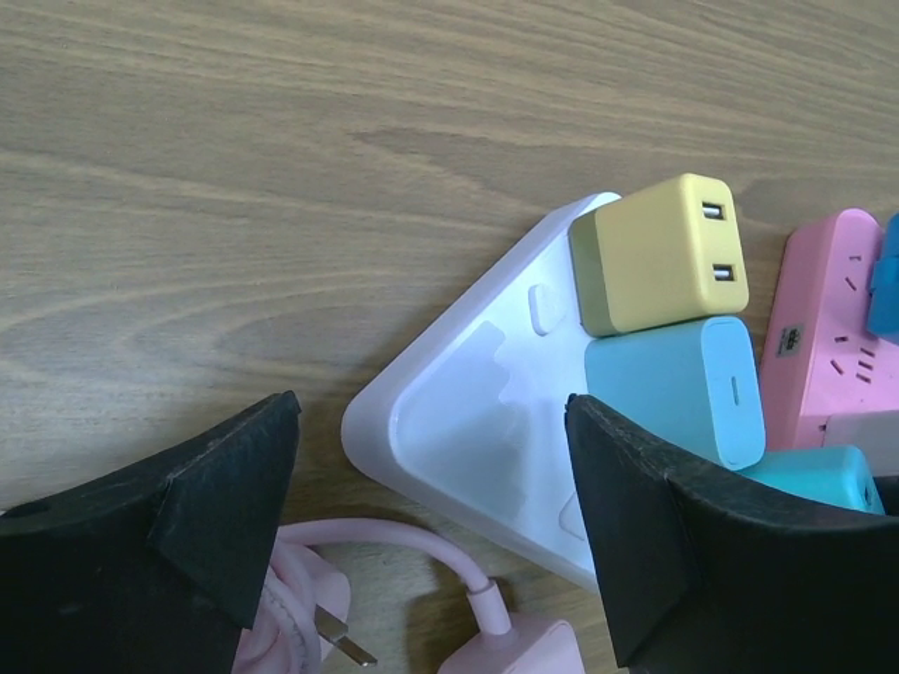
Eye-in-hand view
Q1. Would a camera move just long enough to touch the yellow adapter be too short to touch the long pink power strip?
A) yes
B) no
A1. A

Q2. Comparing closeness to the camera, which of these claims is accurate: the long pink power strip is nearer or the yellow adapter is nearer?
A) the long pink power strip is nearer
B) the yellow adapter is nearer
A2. B

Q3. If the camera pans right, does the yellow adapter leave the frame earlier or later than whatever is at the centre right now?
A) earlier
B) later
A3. B

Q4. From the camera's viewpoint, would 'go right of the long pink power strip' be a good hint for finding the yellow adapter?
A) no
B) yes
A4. A

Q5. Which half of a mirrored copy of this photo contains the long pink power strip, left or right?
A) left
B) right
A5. A

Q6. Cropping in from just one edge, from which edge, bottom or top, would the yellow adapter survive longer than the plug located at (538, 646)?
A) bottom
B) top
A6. A

